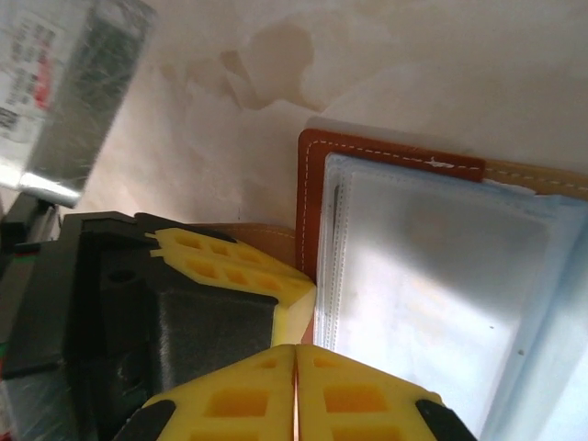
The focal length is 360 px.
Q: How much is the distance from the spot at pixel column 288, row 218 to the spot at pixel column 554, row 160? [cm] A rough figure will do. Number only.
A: 9
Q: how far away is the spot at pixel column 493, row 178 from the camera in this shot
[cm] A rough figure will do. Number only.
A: 9
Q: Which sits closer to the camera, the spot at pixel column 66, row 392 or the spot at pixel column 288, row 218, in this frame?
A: spot at pixel column 66, row 392
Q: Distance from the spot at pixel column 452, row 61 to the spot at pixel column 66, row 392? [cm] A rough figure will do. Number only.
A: 11
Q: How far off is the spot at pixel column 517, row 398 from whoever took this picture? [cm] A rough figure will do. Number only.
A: 10
